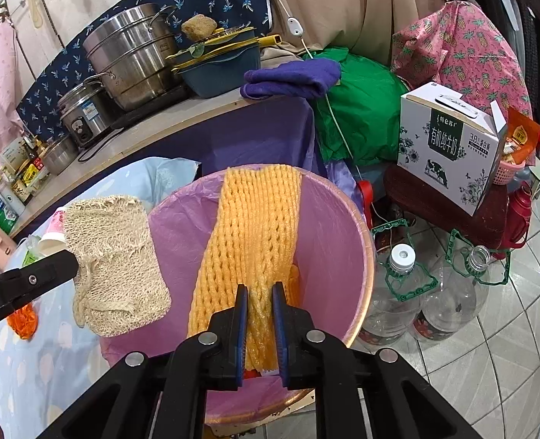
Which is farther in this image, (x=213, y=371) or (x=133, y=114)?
(x=133, y=114)

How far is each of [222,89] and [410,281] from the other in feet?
2.037

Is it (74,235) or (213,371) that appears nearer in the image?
(213,371)

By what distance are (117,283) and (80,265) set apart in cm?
2.9

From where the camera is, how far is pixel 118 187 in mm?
392

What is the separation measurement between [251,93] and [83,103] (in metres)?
0.703

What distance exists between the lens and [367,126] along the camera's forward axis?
53.2cm

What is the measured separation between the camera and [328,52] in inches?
25.57

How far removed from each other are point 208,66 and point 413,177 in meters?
0.587

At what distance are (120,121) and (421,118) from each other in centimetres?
84.0

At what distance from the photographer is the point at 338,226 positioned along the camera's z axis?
0.199 metres

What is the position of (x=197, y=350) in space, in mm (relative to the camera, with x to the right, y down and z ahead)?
(-24, 43, 67)

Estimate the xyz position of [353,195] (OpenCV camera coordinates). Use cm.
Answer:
(24.4, -7.3, 66.5)

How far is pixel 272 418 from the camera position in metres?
0.271

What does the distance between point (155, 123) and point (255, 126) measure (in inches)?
9.99

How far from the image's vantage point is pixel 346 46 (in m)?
0.693

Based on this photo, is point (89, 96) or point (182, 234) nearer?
point (182, 234)

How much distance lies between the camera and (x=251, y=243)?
0.448ft

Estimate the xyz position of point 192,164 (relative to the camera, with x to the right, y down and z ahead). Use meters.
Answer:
(-0.177, -0.129, 0.518)

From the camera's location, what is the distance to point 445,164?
0.450 metres

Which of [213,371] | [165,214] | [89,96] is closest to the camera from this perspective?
[213,371]

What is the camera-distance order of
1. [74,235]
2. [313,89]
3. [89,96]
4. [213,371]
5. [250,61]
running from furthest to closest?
1. [89,96]
2. [250,61]
3. [313,89]
4. [74,235]
5. [213,371]

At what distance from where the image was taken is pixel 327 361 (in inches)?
2.54
